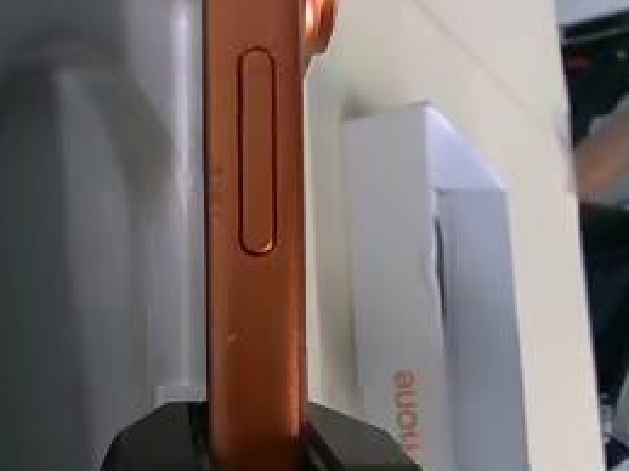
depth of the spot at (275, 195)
About 8.4 cm.

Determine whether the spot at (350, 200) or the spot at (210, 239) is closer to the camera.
The spot at (210, 239).

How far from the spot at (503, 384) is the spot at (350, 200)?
About 10.0 cm.

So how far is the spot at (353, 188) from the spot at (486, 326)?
About 8.8 cm.

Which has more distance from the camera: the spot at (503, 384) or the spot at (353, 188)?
The spot at (503, 384).

